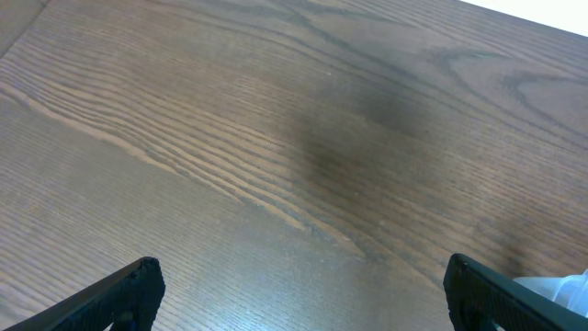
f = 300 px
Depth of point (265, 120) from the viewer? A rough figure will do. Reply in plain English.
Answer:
The photo places point (265, 120) at a depth of 35 centimeters.
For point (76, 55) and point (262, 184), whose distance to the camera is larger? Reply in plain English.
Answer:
As for point (76, 55) and point (262, 184), the farther away is point (76, 55).
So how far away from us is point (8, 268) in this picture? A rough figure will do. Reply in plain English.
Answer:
The camera sees point (8, 268) at a depth of 31 centimeters.
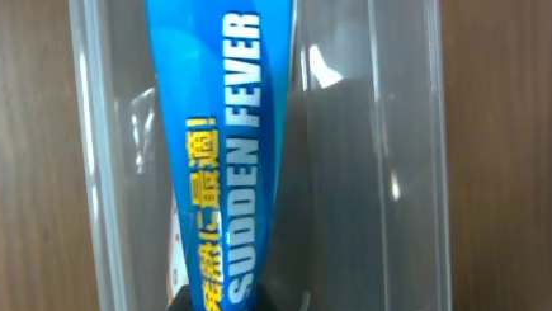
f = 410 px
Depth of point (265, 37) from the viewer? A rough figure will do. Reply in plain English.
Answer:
The photo places point (265, 37) at a depth of 6 centimeters.
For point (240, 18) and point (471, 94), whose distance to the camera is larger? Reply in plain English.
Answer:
As for point (240, 18) and point (471, 94), the farther away is point (471, 94).
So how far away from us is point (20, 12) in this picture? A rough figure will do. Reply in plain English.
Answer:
The camera sees point (20, 12) at a depth of 20 centimeters.
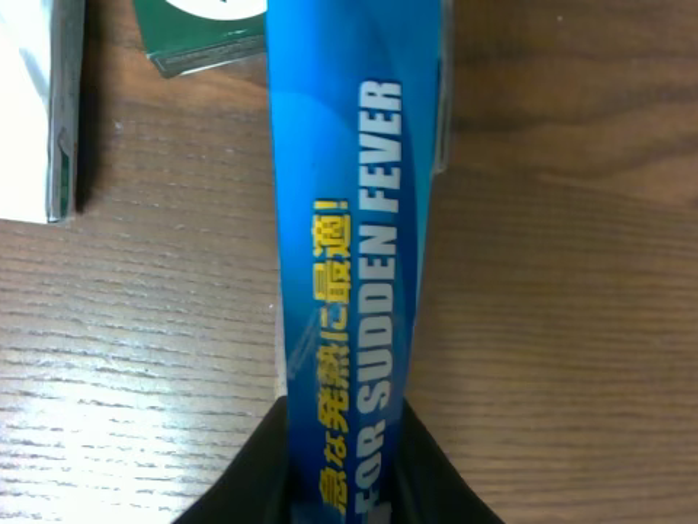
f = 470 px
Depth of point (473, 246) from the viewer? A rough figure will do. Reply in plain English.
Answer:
The photo places point (473, 246) at a depth of 18 centimeters.
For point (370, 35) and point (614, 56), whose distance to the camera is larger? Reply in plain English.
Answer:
As for point (370, 35) and point (614, 56), the farther away is point (614, 56).
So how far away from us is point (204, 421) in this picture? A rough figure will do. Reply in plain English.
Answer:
The camera sees point (204, 421) at a depth of 17 centimeters.
